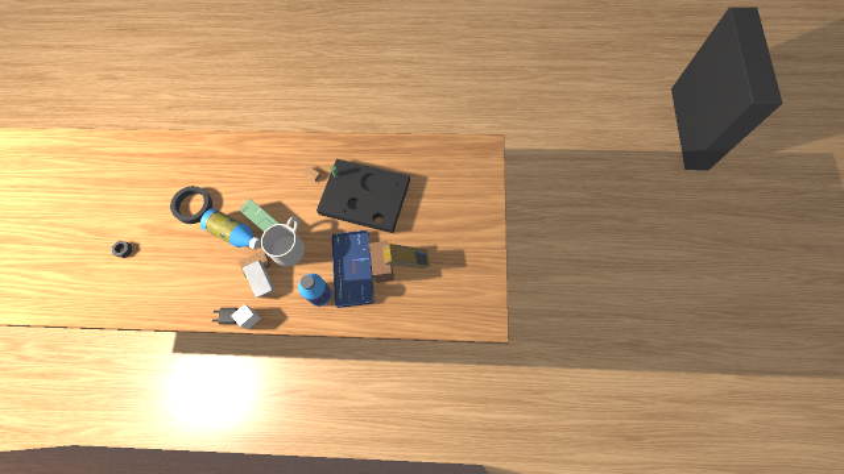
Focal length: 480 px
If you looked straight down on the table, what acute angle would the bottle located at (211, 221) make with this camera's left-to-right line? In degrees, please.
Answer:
28
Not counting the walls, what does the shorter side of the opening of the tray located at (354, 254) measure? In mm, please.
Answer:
90
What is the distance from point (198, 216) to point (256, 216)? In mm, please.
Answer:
164
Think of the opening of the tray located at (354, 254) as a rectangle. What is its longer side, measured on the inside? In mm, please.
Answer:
184
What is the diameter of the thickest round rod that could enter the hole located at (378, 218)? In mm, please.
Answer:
29
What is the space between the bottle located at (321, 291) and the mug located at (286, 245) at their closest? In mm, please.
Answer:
74
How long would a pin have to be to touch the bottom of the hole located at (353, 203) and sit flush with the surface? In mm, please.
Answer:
13
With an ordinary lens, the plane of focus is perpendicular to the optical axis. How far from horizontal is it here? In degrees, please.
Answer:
20
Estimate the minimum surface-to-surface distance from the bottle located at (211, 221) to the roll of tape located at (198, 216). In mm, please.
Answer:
29
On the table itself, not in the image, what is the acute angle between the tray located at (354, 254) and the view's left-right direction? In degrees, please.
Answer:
84
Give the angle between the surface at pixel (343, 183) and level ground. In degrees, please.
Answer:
1
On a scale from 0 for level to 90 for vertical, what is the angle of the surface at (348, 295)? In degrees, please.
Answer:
1
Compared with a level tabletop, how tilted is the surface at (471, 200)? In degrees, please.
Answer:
0
